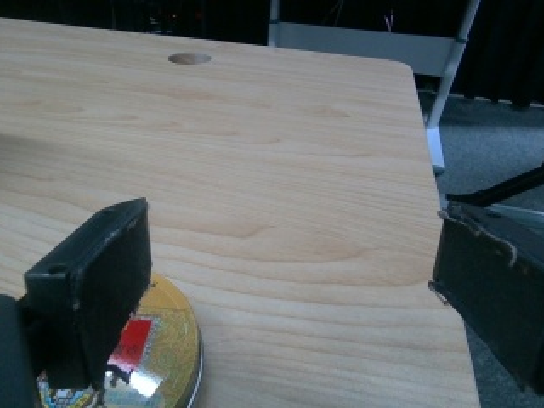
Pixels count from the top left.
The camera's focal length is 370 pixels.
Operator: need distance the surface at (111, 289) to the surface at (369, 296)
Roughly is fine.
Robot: Just about 0.12 meters.
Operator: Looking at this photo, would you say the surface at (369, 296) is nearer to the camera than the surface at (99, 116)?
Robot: yes
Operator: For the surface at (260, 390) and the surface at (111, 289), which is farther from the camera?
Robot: The surface at (260, 390) is the more distant one.
